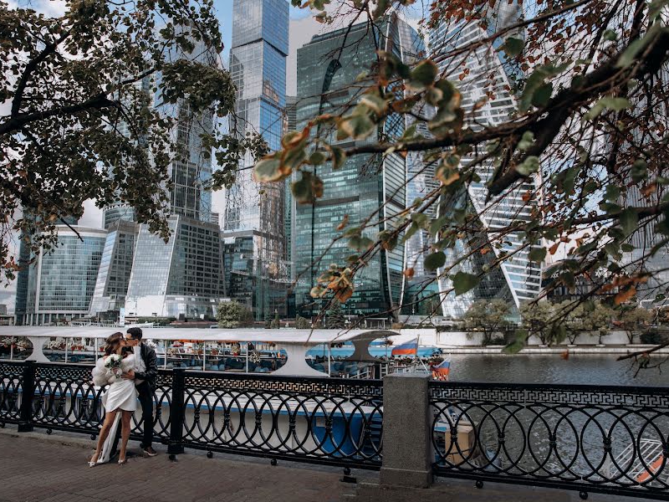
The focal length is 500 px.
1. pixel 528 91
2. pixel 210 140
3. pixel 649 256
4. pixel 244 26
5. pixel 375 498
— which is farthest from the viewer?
pixel 244 26

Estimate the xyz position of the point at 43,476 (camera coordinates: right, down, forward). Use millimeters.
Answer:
(-3663, 2841, 6273)

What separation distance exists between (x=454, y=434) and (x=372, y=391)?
1.07 metres

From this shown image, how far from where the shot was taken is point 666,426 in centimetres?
2071

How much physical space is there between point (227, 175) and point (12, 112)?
380 cm

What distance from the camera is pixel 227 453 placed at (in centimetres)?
725

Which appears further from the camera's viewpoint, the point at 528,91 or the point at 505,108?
the point at 505,108

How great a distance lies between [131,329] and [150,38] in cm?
594

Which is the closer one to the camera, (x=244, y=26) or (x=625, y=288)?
(x=625, y=288)

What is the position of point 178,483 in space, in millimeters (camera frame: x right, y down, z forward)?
(-1892, 2815, 6062)

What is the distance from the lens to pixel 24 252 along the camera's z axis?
15945mm

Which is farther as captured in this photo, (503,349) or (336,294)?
(336,294)

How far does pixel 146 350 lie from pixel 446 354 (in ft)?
207

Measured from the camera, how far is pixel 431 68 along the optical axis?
1.91m

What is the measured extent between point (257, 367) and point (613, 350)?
58.0 meters

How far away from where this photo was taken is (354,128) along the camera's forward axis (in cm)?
177

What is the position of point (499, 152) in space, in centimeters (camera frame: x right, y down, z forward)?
(117, -70, 359)

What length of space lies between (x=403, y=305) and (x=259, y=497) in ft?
11.5

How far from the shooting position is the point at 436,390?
5.92m

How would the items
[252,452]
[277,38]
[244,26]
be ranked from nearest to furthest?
[252,452], [277,38], [244,26]

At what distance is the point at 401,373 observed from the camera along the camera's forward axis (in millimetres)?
5966

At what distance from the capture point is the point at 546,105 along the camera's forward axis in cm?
237

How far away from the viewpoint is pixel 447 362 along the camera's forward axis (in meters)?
32.2
